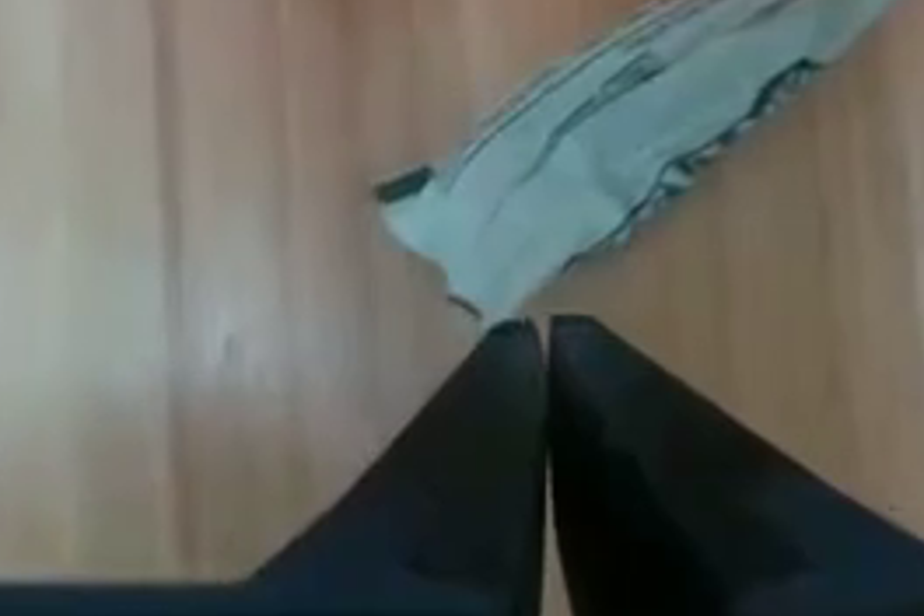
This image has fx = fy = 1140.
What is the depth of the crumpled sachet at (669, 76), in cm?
11.5
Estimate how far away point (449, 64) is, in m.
0.121
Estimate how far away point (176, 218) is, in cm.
12.1
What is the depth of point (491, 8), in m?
0.121
